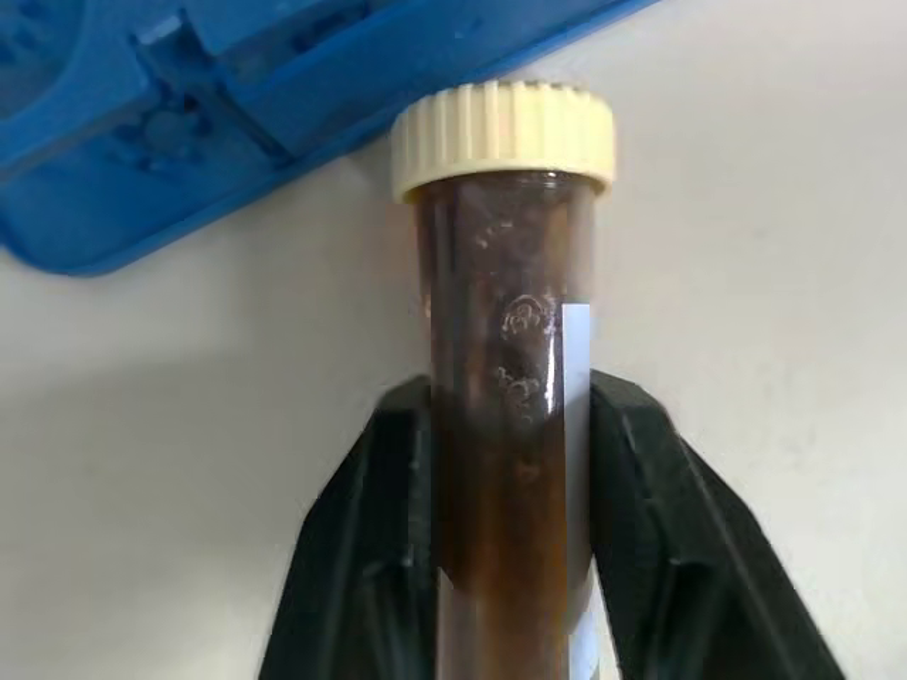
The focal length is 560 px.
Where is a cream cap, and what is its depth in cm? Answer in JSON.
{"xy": [492, 126], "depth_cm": 7.3}
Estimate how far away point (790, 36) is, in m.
0.11
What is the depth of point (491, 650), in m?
0.08
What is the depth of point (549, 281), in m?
0.08
